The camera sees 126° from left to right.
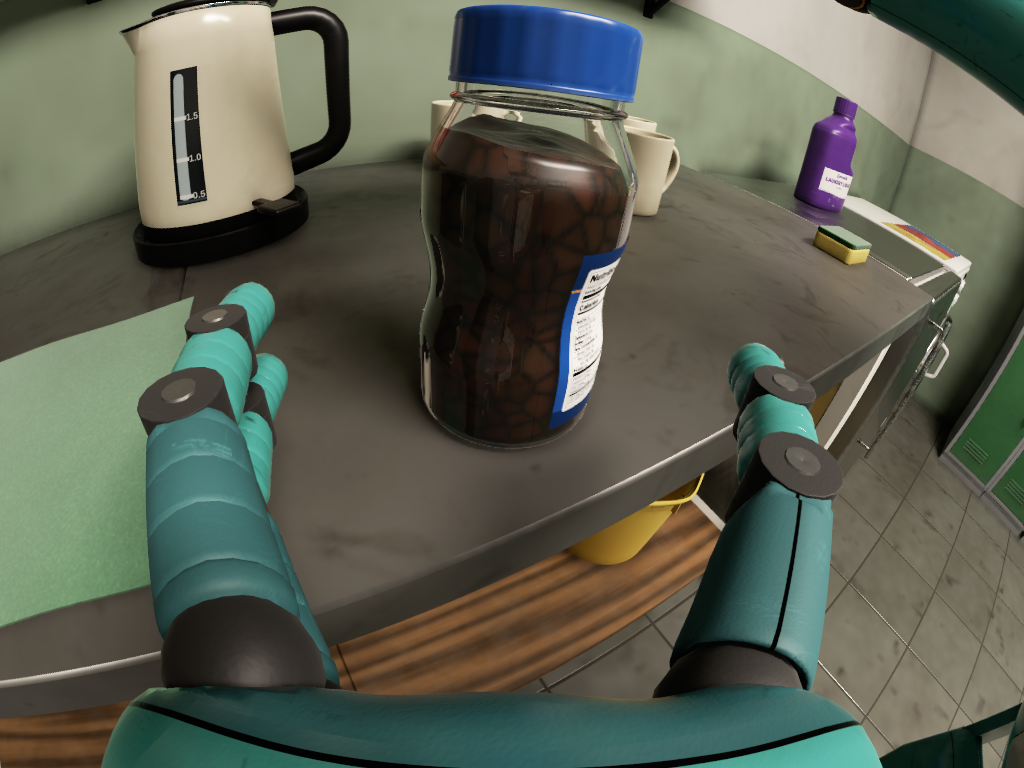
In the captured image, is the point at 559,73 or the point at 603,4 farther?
the point at 603,4

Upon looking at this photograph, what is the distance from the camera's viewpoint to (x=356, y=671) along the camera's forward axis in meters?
0.67

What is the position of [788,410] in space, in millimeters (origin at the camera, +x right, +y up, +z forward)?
(63, -6, 94)

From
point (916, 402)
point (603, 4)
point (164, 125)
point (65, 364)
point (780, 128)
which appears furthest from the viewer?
point (916, 402)

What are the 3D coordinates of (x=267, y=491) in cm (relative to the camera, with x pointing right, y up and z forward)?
(-5.4, -2.4, 9.2)

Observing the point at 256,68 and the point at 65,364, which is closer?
the point at 65,364

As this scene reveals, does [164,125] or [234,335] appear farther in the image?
[164,125]

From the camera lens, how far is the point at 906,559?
109.6 cm

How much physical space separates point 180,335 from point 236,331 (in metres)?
0.20

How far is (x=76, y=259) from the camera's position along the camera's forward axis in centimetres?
32.3

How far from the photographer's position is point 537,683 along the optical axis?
841mm

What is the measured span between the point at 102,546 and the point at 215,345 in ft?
0.43

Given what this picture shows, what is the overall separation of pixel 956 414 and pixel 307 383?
112.49 inches

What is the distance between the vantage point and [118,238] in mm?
363

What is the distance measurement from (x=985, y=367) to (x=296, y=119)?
285.3 centimetres

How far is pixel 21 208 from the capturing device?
13.17 inches

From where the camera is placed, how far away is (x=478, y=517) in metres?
0.17

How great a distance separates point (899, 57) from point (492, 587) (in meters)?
2.37

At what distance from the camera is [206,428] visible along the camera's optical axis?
0.199ft

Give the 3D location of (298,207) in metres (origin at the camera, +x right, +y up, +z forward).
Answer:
(-0.166, 0.137, 0.320)

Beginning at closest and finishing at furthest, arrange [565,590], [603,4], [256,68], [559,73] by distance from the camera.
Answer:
[559,73]
[256,68]
[603,4]
[565,590]

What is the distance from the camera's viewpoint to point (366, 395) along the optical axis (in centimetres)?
21.7

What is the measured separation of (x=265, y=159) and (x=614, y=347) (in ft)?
1.04
